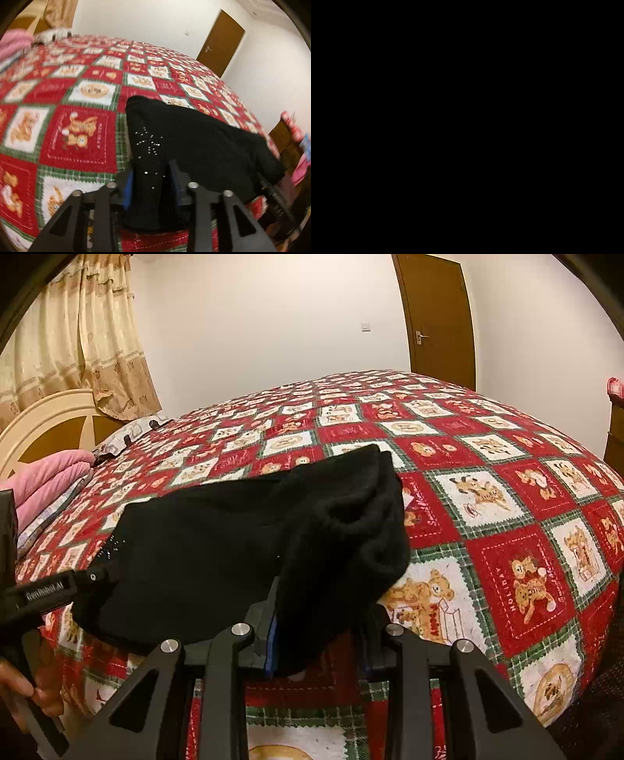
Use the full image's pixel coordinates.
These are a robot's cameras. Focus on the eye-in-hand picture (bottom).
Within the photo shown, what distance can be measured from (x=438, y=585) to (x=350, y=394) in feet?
2.108

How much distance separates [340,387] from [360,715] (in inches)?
37.44

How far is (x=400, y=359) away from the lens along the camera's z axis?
194.0 cm

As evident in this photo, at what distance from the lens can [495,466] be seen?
8.64 inches

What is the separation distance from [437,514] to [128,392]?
1.990 m

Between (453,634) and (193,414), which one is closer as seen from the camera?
(453,634)

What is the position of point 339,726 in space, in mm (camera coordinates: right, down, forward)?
(13, 108, 91)

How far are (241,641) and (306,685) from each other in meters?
0.070

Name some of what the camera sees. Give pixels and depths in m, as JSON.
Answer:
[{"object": "patchwork bedspread", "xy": [507, 496], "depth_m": 0.180}]

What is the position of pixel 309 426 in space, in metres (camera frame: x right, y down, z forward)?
(-0.008, -0.174, 0.416)

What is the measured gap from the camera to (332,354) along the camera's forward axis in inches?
75.04

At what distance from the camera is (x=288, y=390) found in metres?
1.020

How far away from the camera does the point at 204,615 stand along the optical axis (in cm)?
12.5

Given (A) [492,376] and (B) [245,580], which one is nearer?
(B) [245,580]

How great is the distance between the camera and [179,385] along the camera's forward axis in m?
1.877

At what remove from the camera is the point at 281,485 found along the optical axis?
157 millimetres

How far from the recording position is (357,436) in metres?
0.327

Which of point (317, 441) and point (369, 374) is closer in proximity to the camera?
point (317, 441)
